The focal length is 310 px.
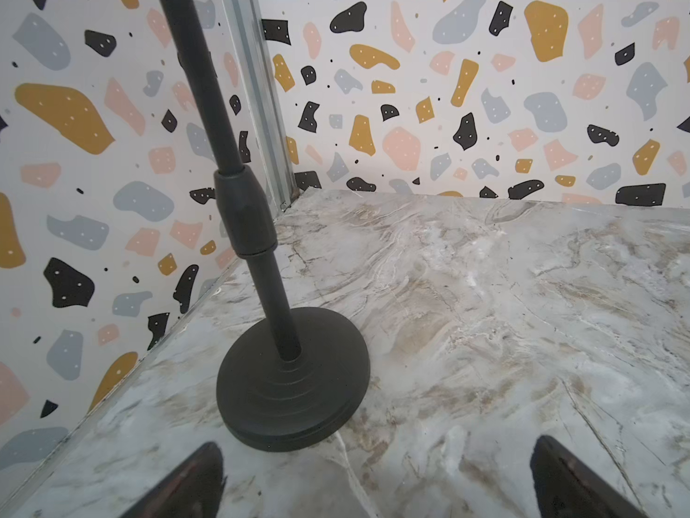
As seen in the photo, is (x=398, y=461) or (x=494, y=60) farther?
(x=494, y=60)

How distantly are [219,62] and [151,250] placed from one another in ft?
0.795

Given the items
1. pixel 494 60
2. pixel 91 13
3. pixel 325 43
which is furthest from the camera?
pixel 325 43

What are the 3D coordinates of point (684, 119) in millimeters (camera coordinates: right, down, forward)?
(409, -157, 352)

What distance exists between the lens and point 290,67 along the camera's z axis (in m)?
0.475

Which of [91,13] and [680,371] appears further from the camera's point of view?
[91,13]

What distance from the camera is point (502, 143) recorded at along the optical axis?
43.0 cm

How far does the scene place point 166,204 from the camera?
37.4cm

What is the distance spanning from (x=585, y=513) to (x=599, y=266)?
324 mm

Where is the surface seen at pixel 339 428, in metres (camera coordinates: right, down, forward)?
(-0.003, 0.108, 0.208)

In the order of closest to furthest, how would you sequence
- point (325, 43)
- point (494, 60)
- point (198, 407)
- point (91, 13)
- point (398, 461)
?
point (398, 461) < point (198, 407) < point (91, 13) < point (494, 60) < point (325, 43)

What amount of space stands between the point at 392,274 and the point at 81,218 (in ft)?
0.928

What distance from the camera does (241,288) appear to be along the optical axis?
34.5 centimetres

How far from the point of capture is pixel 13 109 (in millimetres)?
259

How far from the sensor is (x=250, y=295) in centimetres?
33.3

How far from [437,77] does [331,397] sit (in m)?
0.396

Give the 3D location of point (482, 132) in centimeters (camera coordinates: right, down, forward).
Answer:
(19.3, -16.3, 43.2)

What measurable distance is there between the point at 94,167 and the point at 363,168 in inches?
13.07

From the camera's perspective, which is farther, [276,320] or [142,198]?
[142,198]

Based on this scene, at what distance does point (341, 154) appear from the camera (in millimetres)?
517

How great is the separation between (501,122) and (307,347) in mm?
380

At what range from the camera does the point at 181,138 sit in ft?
1.278

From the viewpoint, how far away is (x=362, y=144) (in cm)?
49.7
